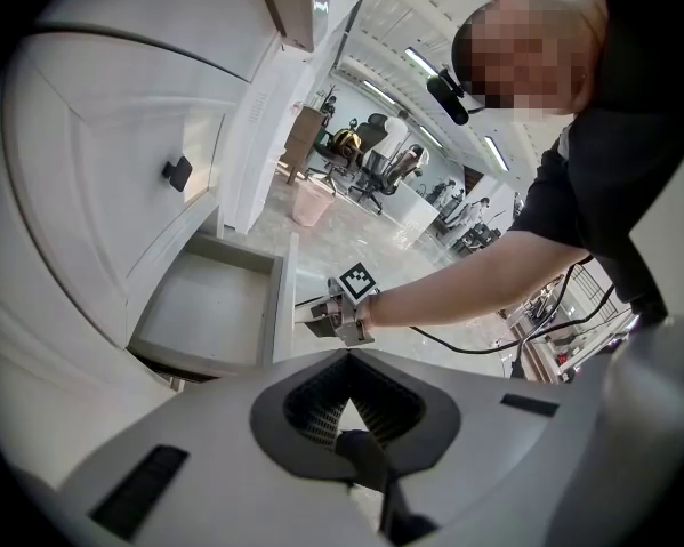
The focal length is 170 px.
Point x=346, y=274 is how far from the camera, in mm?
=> Around 310mm.
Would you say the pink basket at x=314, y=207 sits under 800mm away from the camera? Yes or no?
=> no
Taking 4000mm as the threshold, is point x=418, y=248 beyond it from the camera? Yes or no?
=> no
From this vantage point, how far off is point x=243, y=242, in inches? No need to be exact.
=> The camera is 33in from point x=243, y=242.
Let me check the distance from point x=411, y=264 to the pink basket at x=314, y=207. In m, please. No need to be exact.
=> 1.27m
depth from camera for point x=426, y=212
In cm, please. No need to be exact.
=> The depth is 320cm.
